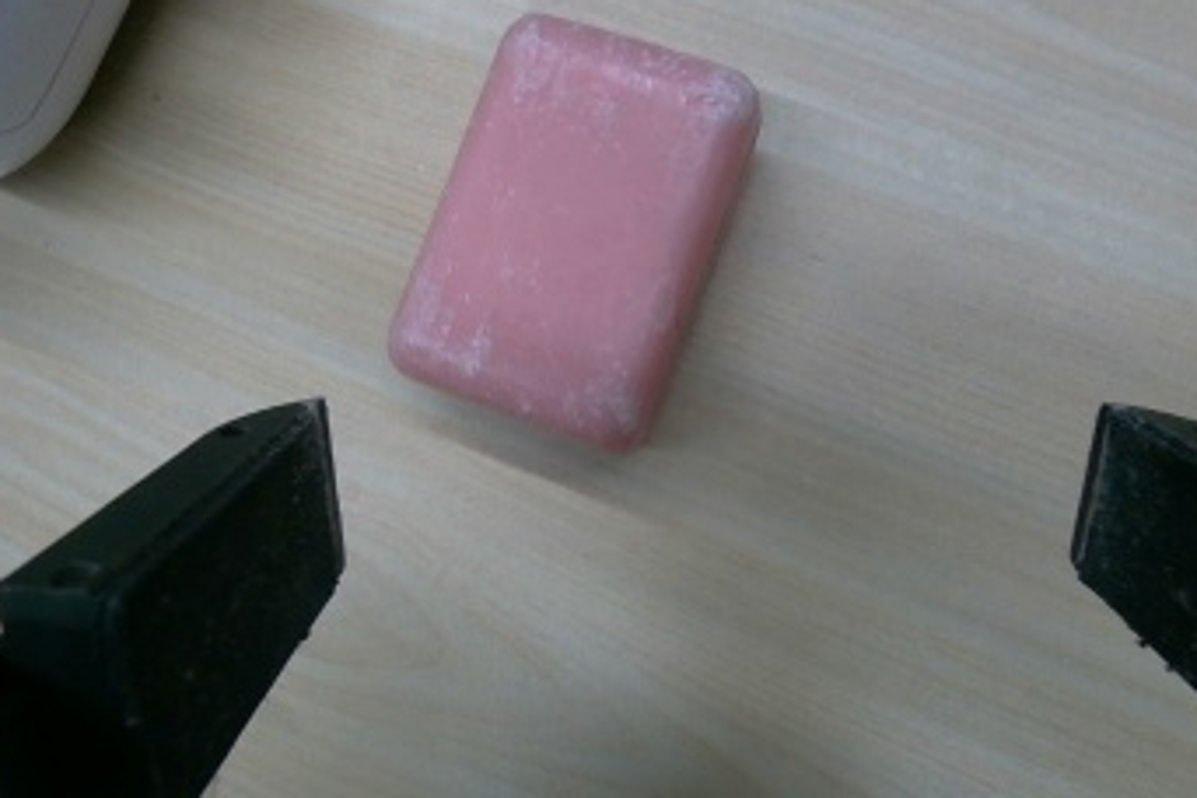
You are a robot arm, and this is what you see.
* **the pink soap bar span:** 7.4 centimeters
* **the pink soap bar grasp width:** 5.2 centimeters
